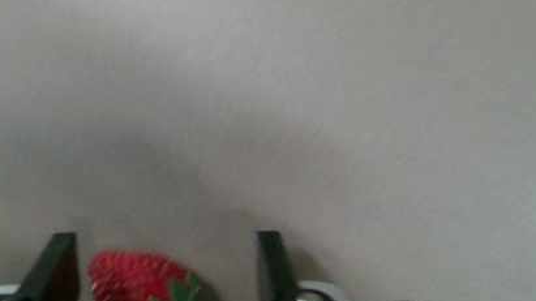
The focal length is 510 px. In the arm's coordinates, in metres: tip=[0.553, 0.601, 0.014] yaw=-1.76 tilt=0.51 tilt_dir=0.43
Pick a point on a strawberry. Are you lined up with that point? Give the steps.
Strawberry: at (144, 292)
Where the gripper would land: (172, 265)
Gap right in the image ~ -0.007 m
Gap up in the image ~ -0.007 m
Image right, in the arm's axes = (cos(yaw), sin(yaw)) = (cos(-1.76), sin(-1.76)) = (-0.188, -0.982)
Image up, in the arm's axes = (-sin(yaw), cos(yaw)) = (0.982, -0.188)
Move = gap right * image right + gap up * image up = -0.007 * (-0.188, -0.982) + (-0.007) * (0.982, -0.188) = (-0.006, 0.008) m
Goal = tip + move = (0.553, 0.601) + (-0.006, 0.008) = (0.547, 0.609) m
Length of the move = sqrt((-0.006)**2 + 0.008**2) = 0.010 m
Lined up (within 0.02 m)? 0.010 < 0.02, so yes
